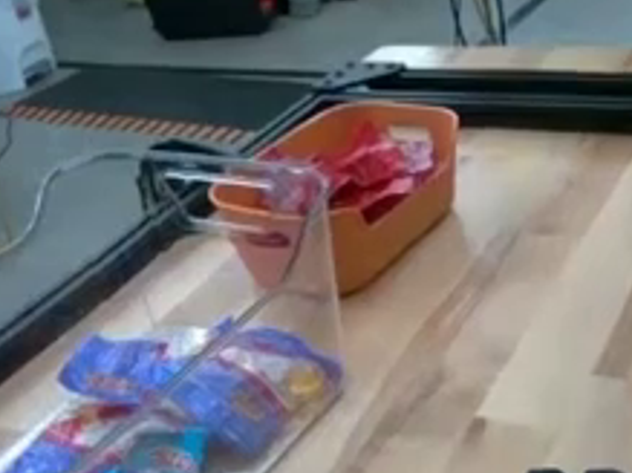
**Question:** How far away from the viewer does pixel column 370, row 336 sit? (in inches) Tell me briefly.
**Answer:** That's 20.2 in.

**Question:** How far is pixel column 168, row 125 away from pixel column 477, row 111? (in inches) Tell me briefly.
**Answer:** That's roughly 111.8 in.

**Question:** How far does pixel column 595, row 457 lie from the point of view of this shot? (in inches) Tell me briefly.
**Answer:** About 15.3 in from the camera.

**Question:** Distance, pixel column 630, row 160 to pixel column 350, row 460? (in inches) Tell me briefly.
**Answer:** They're about 13.0 in apart.

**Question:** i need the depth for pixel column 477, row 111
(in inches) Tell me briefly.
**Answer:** Estimated at 29.1 in.

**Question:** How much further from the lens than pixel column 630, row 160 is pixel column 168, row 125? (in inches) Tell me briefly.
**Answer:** Close to 112.6 in.

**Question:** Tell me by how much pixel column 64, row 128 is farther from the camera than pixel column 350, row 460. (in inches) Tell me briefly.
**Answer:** Depth difference is 129.1 in.

